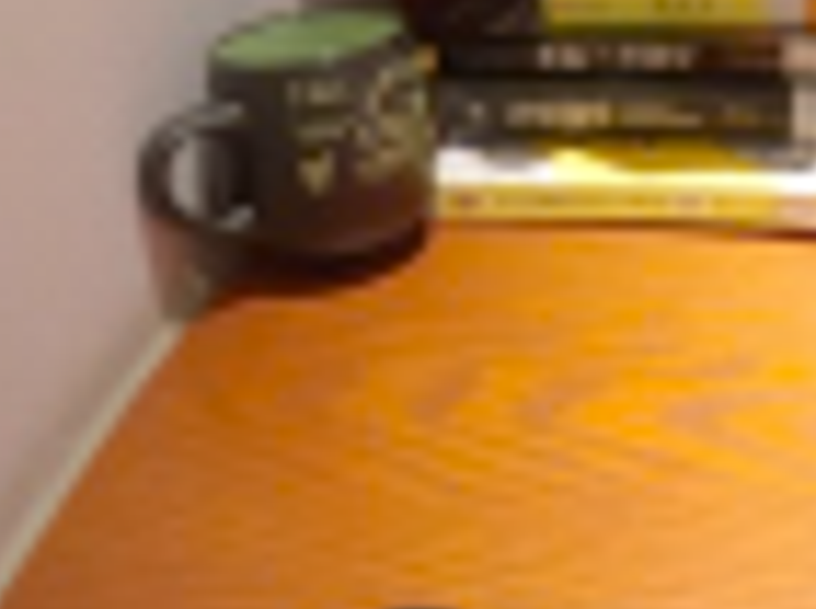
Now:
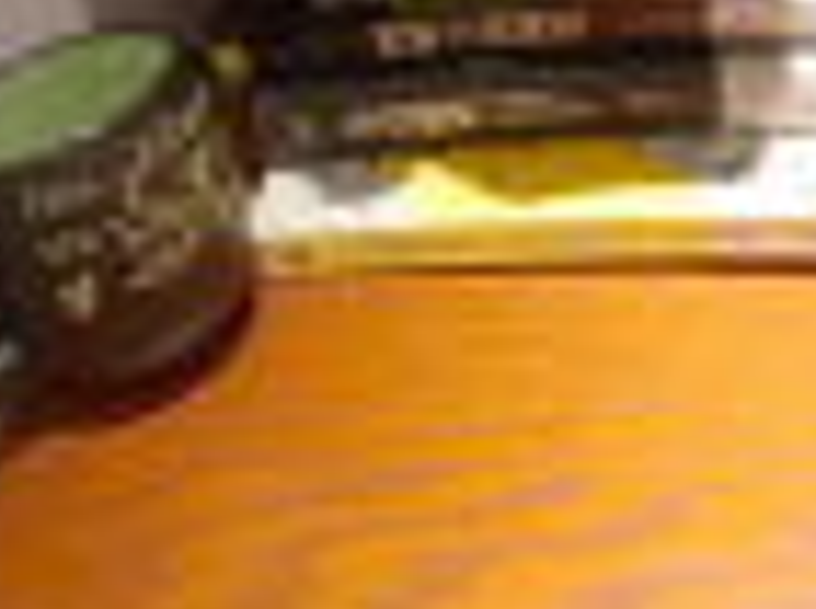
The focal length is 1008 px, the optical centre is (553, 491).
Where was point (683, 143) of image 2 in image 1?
[764, 148]
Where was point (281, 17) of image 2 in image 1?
[462, 36]
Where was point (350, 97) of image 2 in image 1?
[514, 93]
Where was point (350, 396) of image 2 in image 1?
[504, 288]
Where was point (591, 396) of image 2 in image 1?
[689, 299]
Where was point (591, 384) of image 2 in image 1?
[689, 292]
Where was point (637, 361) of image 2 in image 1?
[724, 283]
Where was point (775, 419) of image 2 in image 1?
out of view
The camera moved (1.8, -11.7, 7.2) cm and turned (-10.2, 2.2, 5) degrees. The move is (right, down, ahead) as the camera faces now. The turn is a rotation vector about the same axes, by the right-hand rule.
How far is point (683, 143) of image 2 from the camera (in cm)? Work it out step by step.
Same point in image 1: (764, 148)
Lens distortion: too large to triangulate
Estimated depth: about 32.6 cm
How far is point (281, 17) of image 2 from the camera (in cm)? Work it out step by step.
Same point in image 1: (462, 36)
Lens distortion: too large to triangulate
Estimated depth: about 32.5 cm
